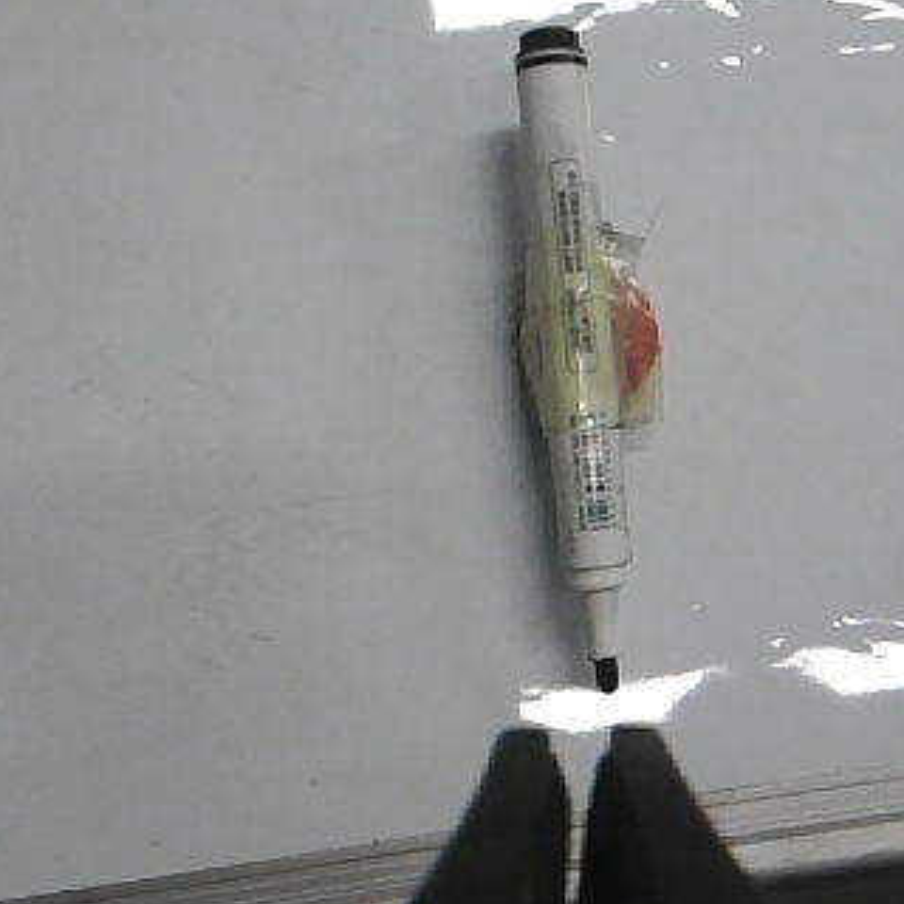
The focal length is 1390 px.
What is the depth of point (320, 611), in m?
0.296
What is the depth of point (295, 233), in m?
0.307
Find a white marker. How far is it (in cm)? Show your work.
Location: (569, 331)
Endpoints: (546, 28), (594, 674)
Apparent span = sqrt((594 - 546)^2 + (674 - 28)^2) = 648 px
Actual span: about 13.5 cm
Depth = focal length * actual span / apparent span = 1390 * 13.5 / 648 = 29.0 cm
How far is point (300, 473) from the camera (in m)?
0.300
